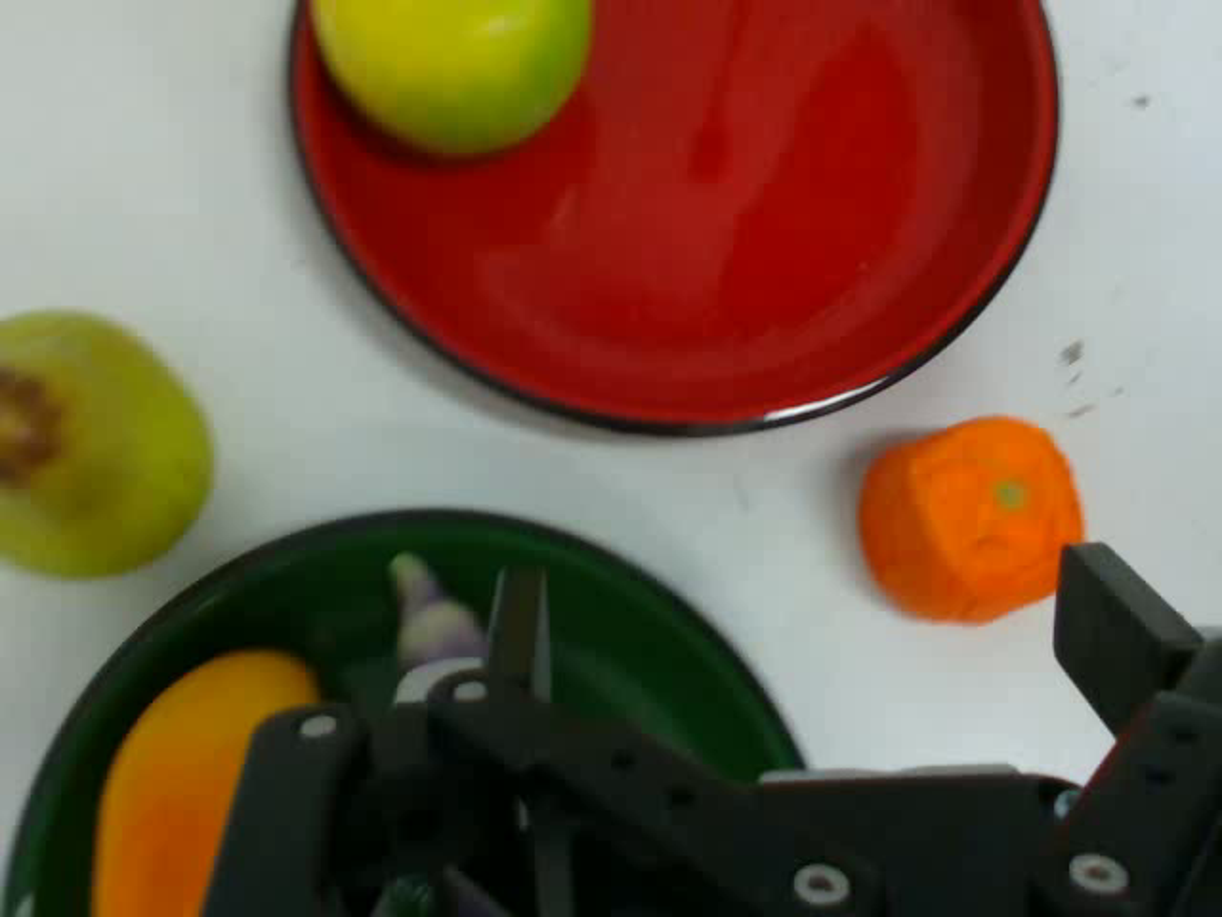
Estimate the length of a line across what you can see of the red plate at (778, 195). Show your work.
Real span ≈ 22.0 cm
Edges: (327, 215), (1037, 215)
Span in the image = 1037 - 327 = 710 px
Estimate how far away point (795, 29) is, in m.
0.412
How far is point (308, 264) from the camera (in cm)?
39.2
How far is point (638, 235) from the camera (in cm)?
39.2
